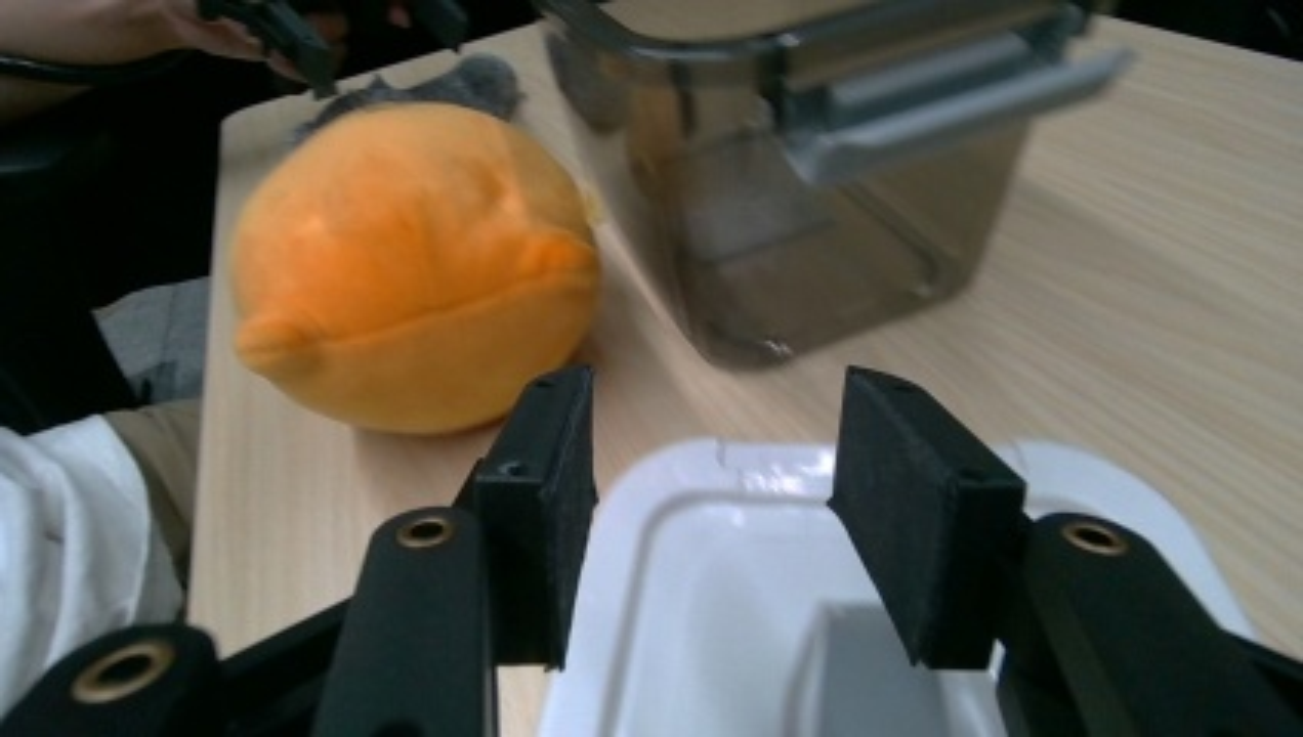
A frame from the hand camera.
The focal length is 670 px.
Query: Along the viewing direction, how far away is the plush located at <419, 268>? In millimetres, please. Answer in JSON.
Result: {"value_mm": 198}
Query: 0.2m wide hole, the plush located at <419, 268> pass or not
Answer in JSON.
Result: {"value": true}
